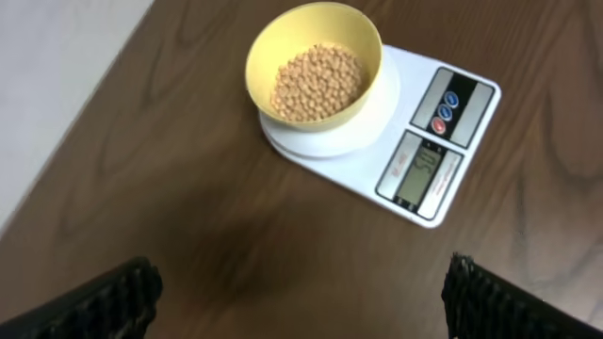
The straight-line distance between the gripper tips and the bowl at <318, 23> is 25.8 centimetres.
The display at <428, 158> sits 27.8 centimetres from the camera.
Relative to the jaws, the side-to-side position of the scale at <397, 154> is 8.7 centimetres right.
The gripper's remaining advance to be level with the scale at <397, 154> is 19.0 centimetres.
With respect to the gripper tips, the lateral displacement of the display at <428, 158> is 11.4 centimetres right.
